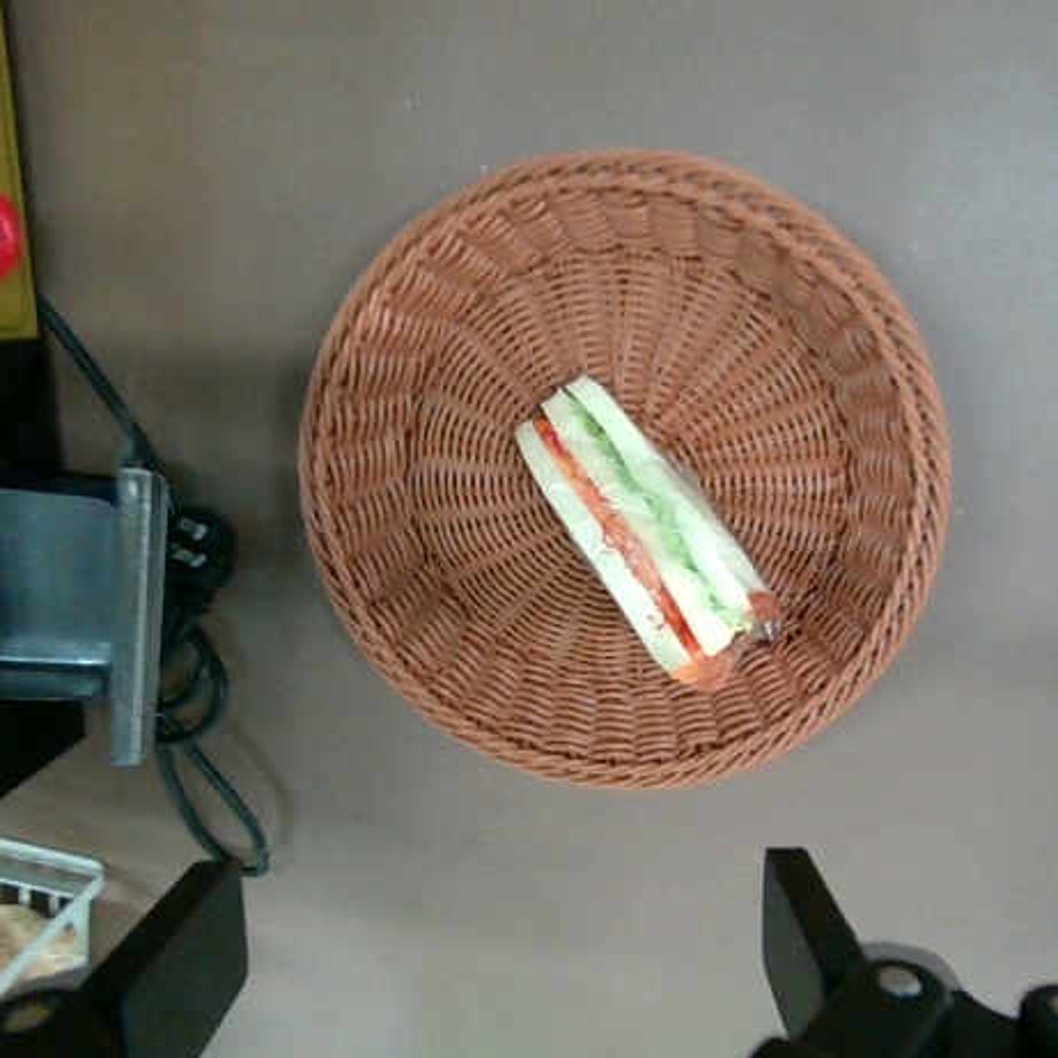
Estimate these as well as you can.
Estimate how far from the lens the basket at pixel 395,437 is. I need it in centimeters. Somewhere near 43.7 centimeters.
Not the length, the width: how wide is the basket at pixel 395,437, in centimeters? Roughly 29.0 centimeters.
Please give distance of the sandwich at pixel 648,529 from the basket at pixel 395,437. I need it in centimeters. approx 15.0 centimeters
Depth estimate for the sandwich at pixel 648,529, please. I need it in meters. Close to 0.365 meters.
